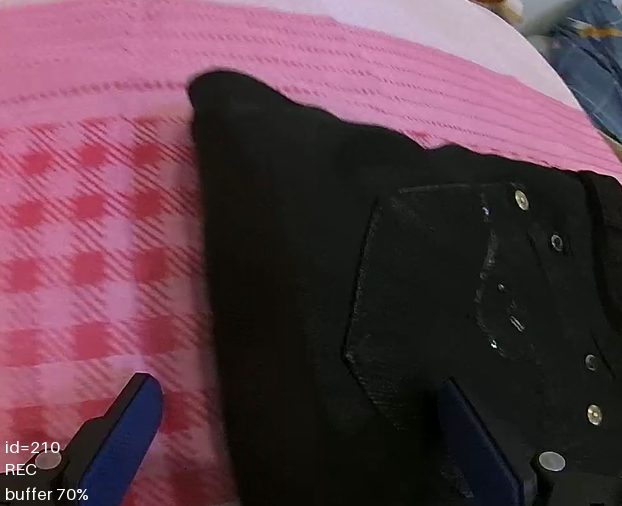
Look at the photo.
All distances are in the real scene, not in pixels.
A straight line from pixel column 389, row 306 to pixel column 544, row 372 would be 8.5 cm long.
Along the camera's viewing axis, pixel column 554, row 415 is 13.6 cm out.
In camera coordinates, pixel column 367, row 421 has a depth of 10.9 cm.
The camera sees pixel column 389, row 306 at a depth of 12.7 cm.
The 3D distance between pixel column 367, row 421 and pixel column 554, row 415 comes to 9.5 cm.
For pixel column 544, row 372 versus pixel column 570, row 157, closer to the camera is pixel column 544, row 372.
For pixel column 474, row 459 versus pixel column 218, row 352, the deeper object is pixel column 218, row 352.
